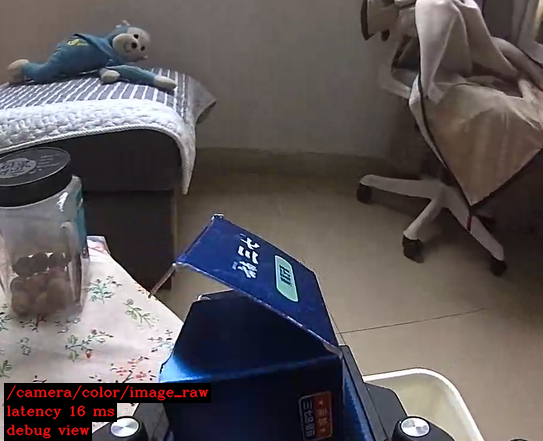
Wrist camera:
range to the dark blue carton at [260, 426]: 8.1 cm
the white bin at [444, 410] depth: 32.2 cm
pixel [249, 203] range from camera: 112.7 cm
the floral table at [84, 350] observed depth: 30.7 cm
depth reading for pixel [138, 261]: 69.1 cm
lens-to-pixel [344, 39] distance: 113.8 cm
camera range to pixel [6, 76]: 88.4 cm
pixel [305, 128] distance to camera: 128.3 cm
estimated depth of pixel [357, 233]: 106.6 cm
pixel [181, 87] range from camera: 79.5 cm
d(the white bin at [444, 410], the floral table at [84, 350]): 37.3 cm
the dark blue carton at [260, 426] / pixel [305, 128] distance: 126.6 cm
